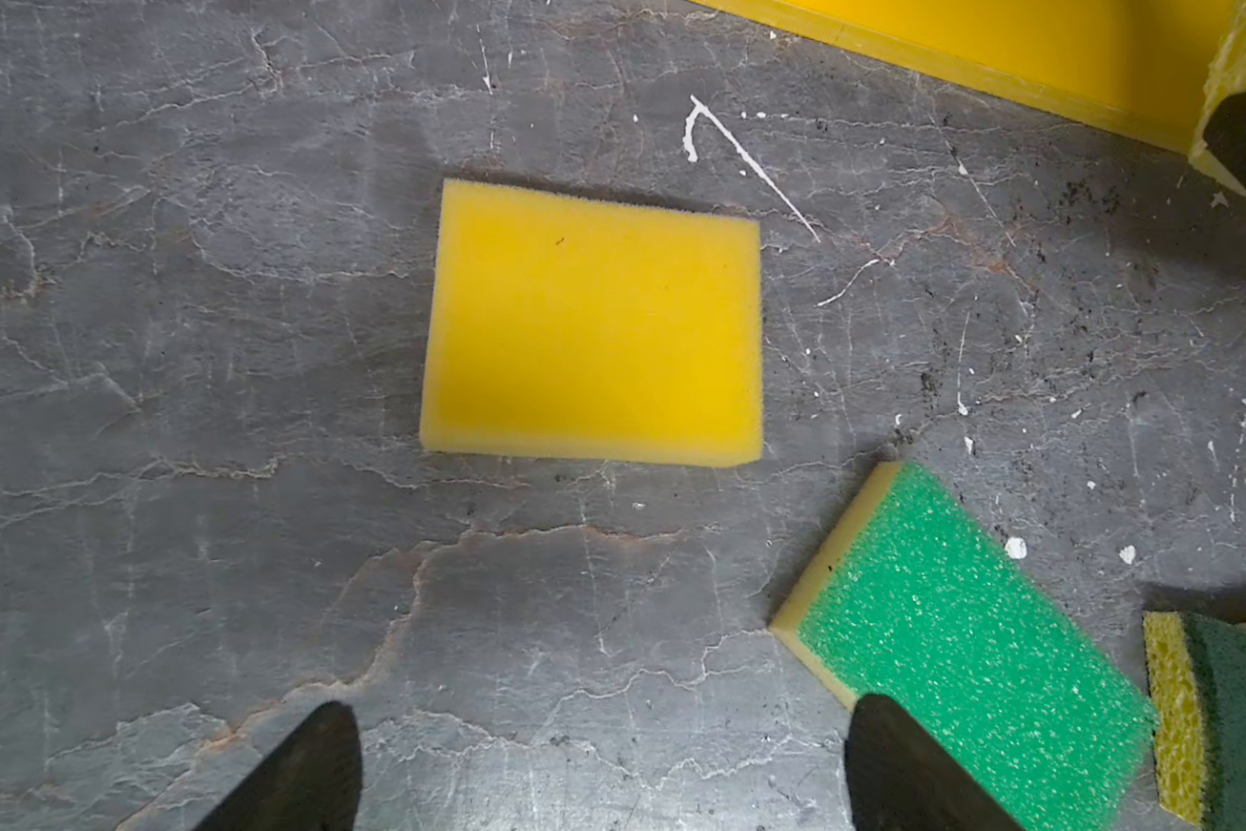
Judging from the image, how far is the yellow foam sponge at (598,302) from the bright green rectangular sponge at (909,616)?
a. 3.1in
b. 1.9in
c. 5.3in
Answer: c
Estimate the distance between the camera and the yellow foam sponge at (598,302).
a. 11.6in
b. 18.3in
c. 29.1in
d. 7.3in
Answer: d
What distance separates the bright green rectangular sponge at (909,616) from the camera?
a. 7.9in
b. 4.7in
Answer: a
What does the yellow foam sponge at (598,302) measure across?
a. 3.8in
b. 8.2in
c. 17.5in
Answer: a
